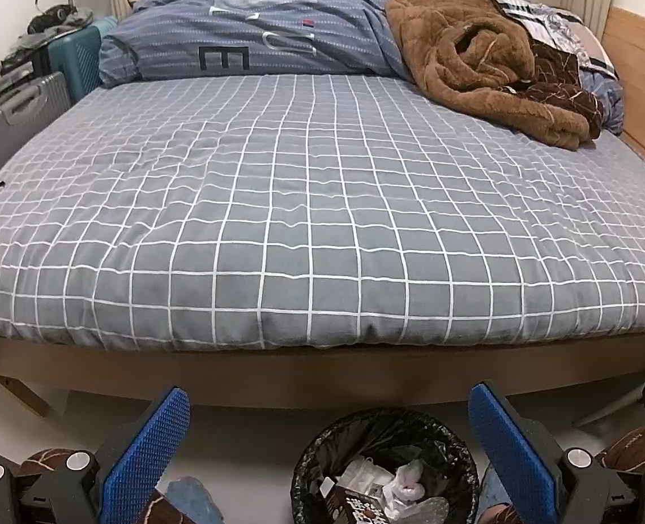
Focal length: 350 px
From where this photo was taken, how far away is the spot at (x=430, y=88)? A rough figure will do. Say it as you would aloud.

eighty-three centimetres

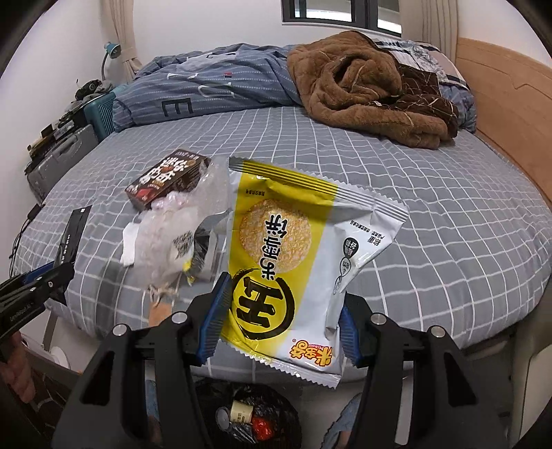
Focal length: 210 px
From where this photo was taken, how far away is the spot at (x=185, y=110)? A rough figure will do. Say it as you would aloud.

seventy-seven centimetres

